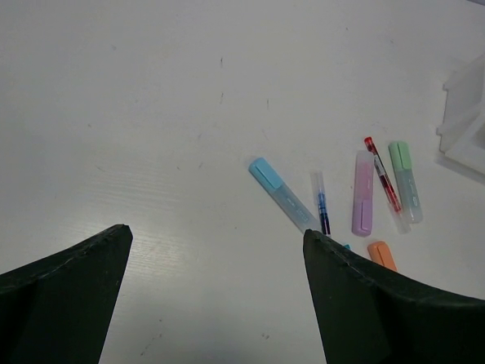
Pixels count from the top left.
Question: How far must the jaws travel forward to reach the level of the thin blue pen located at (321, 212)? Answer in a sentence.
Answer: It's 6.4 in.

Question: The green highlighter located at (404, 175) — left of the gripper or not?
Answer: No.

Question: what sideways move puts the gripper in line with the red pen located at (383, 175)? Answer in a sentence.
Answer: My estimate is 8.6 in to the right.

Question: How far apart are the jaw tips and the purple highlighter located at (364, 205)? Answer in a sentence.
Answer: That's about 12.5 in.

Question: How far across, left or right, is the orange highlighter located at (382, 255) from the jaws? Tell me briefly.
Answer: Around 7.8 in to the right.

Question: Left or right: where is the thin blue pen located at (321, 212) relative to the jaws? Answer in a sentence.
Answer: The answer is right.

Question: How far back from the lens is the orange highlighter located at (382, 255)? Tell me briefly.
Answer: 15.6 in or so.

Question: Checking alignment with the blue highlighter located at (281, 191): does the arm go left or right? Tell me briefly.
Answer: Right, that's it.

